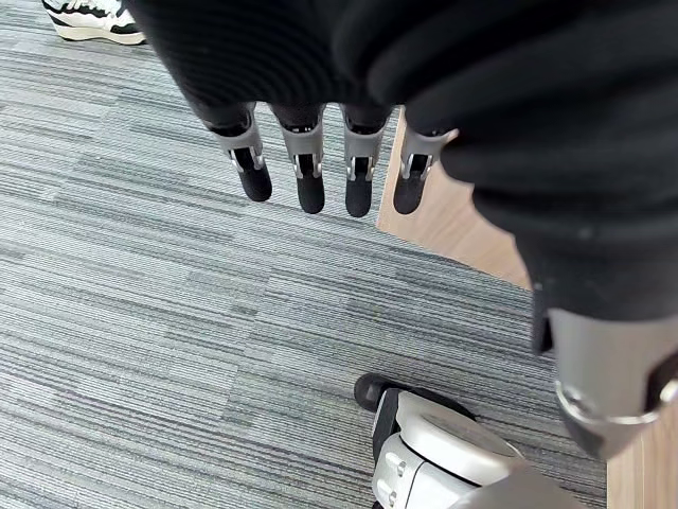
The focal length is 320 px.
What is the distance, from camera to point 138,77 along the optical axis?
77.0 cm

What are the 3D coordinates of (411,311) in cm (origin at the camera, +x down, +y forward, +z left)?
(8.4, 56.1, -10.9)

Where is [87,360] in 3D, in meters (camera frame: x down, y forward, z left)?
(0.159, 0.527, 0.428)

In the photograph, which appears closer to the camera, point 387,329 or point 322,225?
point 387,329

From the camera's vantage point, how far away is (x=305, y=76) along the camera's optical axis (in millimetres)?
65

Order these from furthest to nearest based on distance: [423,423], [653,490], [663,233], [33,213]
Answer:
1. [33,213]
2. [653,490]
3. [423,423]
4. [663,233]

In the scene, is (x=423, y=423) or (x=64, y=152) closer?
(x=423, y=423)

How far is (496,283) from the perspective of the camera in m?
0.579

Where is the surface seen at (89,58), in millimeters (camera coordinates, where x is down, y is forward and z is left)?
(-503, 794, 643)

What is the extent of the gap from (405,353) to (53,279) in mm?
638

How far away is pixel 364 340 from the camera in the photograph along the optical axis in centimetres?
54.3

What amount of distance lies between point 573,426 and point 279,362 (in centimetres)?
49.6

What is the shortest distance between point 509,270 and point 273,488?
473 mm

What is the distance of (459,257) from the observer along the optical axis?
520 mm

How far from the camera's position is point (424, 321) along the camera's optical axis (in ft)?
1.820

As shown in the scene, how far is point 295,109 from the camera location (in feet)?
0.323

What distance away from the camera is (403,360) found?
533 millimetres

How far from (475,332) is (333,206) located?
1.144ft

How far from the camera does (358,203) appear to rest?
0.173 metres

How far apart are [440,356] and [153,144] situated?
28.52 inches

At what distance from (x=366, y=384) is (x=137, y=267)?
0.459 m

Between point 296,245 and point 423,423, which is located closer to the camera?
point 423,423

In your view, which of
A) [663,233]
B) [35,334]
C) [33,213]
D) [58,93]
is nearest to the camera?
[663,233]
